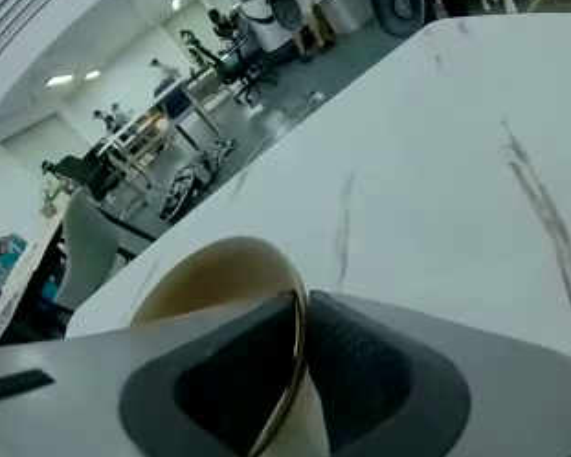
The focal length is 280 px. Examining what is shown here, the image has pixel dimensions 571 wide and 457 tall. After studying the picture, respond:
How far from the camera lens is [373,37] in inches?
85.63

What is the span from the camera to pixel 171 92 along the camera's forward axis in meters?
2.46

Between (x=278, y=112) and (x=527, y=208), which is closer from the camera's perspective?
(x=527, y=208)

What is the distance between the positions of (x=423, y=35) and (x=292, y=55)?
340.2 centimetres

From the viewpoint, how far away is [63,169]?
2453mm

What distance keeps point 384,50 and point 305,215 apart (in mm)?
2340

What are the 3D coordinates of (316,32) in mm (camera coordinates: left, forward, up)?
(-336, 2613, 2218)

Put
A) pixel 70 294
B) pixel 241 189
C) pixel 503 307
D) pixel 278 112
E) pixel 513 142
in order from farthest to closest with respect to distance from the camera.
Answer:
pixel 278 112 > pixel 70 294 > pixel 241 189 > pixel 513 142 > pixel 503 307

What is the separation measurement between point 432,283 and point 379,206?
0.226 ft

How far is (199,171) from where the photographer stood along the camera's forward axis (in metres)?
2.23

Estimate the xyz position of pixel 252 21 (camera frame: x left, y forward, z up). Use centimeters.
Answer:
(47.1, 286.0, 258.8)

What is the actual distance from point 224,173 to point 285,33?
2218 millimetres

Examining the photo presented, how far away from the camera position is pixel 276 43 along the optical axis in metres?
3.01

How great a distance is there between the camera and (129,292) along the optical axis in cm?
30.5

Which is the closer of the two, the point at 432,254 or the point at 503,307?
the point at 503,307

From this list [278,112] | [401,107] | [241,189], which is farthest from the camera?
[278,112]

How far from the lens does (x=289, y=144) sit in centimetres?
32.1

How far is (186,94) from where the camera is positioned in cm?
246.5

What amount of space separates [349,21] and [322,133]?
3228mm

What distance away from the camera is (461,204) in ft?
0.49

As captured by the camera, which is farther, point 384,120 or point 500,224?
point 384,120

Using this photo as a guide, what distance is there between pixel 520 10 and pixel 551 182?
2302mm

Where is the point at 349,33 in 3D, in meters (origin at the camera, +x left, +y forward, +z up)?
(-0.728, 2.590, 2.202)
